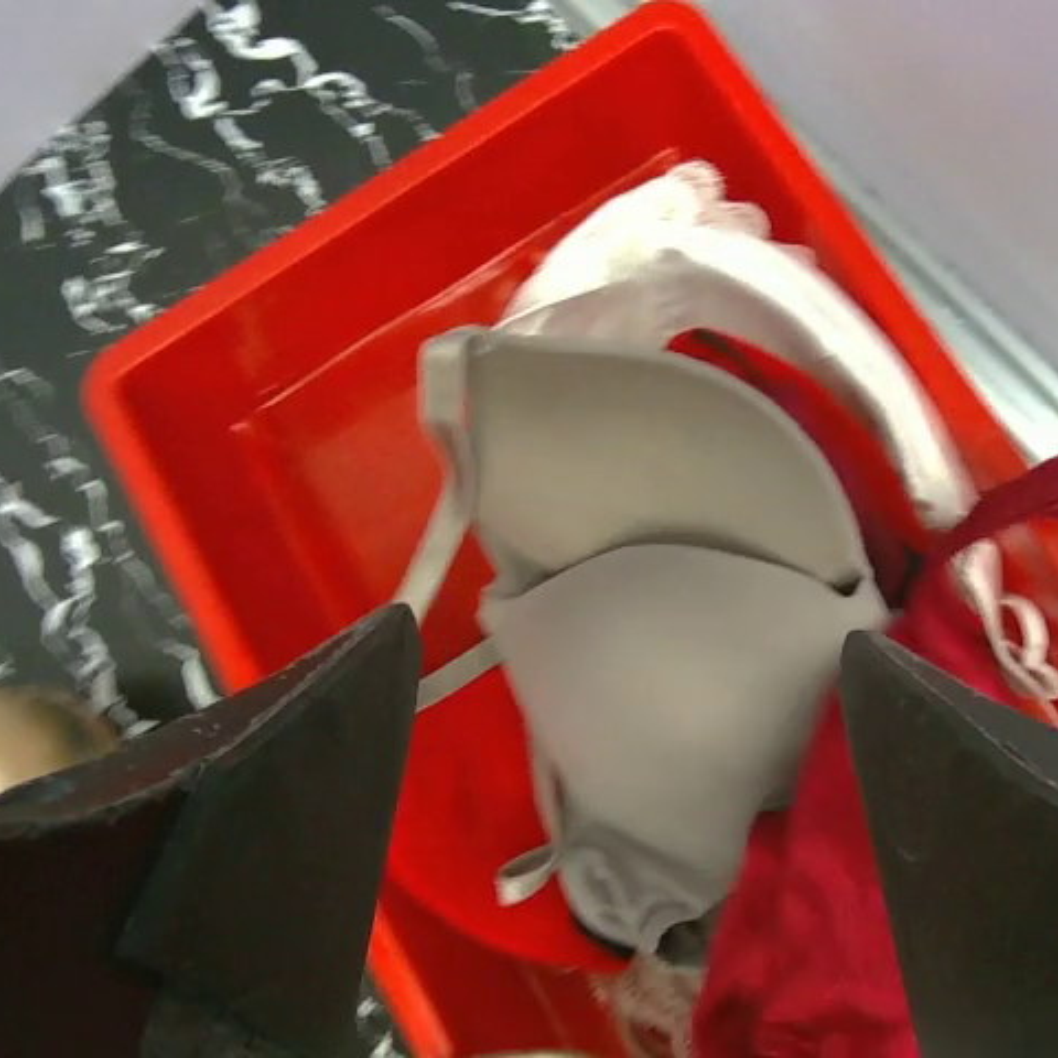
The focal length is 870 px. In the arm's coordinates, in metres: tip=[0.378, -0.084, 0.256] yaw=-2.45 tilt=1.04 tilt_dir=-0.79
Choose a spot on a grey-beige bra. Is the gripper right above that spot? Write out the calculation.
Grey-beige bra: at (666, 596)
Where the gripper would land: (687, 664)
Offset right in the picture ~ -0.006 m
Offset up in the picture ~ 0.021 m
Picture right, in the arm's axes = (cos(yaw), sin(yaw)) = (cos(-2.45), sin(-2.45)) = (-0.770, -0.638)
Picture up, in the arm's axes = (-sin(yaw), cos(yaw)) = (0.638, -0.770)
Move = offset right * picture right + offset up * picture up = -0.006 * (-0.770, -0.638) + 0.021 * (0.638, -0.770) = (0.018, -0.012) m
Target = tip + move = (0.378, -0.084) + (0.018, -0.012) = (0.396, -0.096) m
Length of the move = sqrt(0.018**2 + (-0.012)**2) = 0.022 m
Lined up (within 0.02 m)? 0.022 >= 0.02, so no
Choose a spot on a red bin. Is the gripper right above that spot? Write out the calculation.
Red bin: at (201, 441)
Where the gripper would land: (687, 664)
Offset right in the picture ~ -0.218 m
Offset up in the picture ~ 0.102 m
Picture right, in the arm's axes = (cos(yaw), sin(yaw)) = (cos(-2.45), sin(-2.45)) = (-0.770, -0.638)
Picture up, in the arm's axes = (-sin(yaw), cos(yaw)) = (0.638, -0.770)
Move = offset right * picture right + offset up * picture up = -0.218 * (-0.770, -0.638) + 0.102 * (0.638, -0.770) = (0.233, 0.061) m
Target = tip + move = (0.378, -0.084) + (0.233, 0.061) = (0.611, -0.023) m
Length of the move = sqrt(0.233**2 + 0.061**2) = 0.241 m
Lined up (within 0.02 m)? 0.241 >= 0.02, so no
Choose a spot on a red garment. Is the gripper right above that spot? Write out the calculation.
Red garment: at (818, 946)
Where the gripper would land: (687, 664)
Offset right in the picture ~ 0.039 m
Offset up in the picture ~ -0.085 m
Picture right, in the arm's axes = (cos(yaw), sin(yaw)) = (cos(-2.45), sin(-2.45)) = (-0.770, -0.638)
Picture up, in the arm's axes = (-sin(yaw), cos(yaw)) = (0.638, -0.770)
Move = offset right * picture right + offset up * picture up = 0.039 * (-0.770, -0.638) + (-0.085) * (0.638, -0.770) = (-0.084, 0.041) m
Target = tip + move = (0.378, -0.084) + (-0.084, 0.041) = (0.294, -0.043) m
Length of the move = sqrt((-0.084)**2 + 0.041**2) = 0.093 m
Lined up (within 0.02 m)? 0.093 >= 0.02, so no
